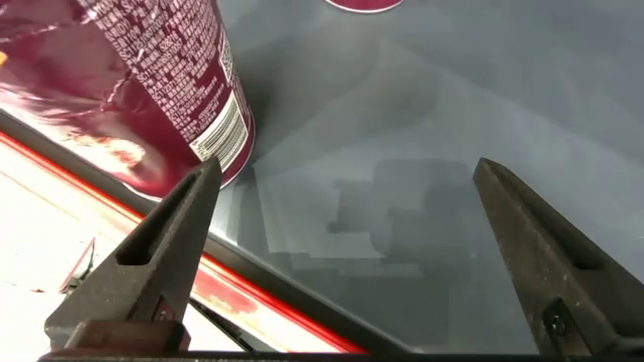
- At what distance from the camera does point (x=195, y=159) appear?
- 12.5 cm.
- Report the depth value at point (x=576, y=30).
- 19.5 cm.
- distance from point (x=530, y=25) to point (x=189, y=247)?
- 21.9 cm.
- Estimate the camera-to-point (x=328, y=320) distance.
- 13.8 cm.
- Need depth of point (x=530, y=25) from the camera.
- 19.3 cm.
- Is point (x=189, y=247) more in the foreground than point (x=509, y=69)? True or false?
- True.
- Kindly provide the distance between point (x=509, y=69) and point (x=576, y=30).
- 5.6 cm.
